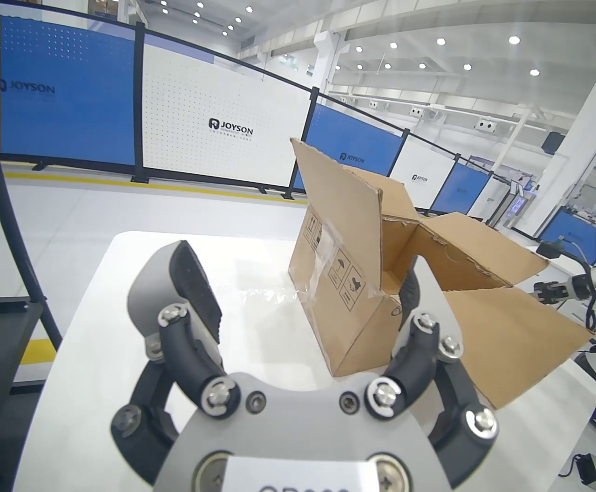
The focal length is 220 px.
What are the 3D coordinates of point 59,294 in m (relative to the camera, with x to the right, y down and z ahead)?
(-1.046, 0.206, 0.879)

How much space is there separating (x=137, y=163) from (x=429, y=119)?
25.381 feet

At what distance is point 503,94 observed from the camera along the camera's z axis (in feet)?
17.91

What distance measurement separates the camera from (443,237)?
1.571 feet

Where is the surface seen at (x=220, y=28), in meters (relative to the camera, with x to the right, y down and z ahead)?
(-2.737, -7.112, 6.774)

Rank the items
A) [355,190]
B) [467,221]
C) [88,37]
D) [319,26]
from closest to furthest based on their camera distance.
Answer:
1. [355,190]
2. [467,221]
3. [88,37]
4. [319,26]

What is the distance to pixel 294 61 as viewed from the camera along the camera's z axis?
700.2 centimetres

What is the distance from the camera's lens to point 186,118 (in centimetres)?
183.6

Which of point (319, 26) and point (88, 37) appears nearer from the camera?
point (88, 37)

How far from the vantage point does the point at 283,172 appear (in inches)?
99.18

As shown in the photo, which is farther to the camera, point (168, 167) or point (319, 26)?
point (319, 26)

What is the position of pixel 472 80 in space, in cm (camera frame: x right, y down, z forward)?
(480.5, -476.5, 590.3)

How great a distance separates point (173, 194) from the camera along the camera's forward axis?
1894 millimetres

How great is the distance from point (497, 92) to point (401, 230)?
8.23 metres

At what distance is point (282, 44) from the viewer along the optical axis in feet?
22.17

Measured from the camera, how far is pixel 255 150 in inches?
88.25

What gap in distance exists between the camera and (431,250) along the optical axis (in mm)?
499

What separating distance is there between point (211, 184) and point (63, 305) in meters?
1.68

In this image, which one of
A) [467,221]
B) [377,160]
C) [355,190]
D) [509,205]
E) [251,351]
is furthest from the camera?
[509,205]

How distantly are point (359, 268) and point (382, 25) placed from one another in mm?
8454

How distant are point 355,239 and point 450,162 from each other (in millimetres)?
4049

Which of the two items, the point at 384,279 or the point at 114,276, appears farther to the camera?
the point at 384,279

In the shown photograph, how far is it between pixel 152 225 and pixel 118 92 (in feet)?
3.51
